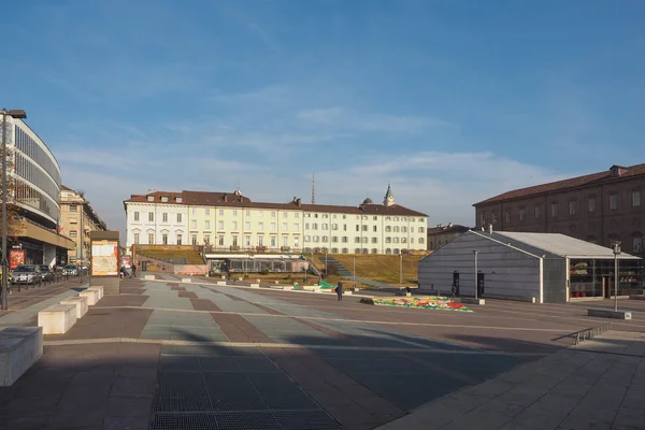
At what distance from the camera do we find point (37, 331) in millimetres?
12016

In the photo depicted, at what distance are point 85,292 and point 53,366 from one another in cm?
1353

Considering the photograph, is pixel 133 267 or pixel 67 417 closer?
pixel 67 417

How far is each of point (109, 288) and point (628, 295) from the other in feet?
160

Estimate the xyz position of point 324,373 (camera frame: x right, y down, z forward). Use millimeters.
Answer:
(37, 3648, 12719)

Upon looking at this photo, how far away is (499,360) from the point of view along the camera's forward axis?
16.2m

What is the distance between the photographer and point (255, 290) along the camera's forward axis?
2055 inches

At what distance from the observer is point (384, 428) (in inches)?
350

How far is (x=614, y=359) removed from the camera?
56.7 feet

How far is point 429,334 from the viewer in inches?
854

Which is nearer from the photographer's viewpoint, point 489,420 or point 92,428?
point 92,428

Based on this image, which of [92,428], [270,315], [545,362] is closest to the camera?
[92,428]

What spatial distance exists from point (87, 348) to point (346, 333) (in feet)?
31.3

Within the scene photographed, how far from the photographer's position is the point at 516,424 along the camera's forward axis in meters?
9.54

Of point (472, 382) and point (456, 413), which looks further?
point (472, 382)

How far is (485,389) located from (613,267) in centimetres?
4866

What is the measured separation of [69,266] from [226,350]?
70.5 metres

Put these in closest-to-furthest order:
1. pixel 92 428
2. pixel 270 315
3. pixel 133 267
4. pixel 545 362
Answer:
pixel 92 428 < pixel 545 362 < pixel 270 315 < pixel 133 267

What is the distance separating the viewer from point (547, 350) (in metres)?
19.0

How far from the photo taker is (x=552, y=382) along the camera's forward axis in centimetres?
1334

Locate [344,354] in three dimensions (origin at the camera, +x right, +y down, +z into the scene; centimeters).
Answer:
(62, 391, 1552)

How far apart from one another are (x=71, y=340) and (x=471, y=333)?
15331mm

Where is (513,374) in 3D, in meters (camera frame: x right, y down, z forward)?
(4.83, 4.04, 14.01)
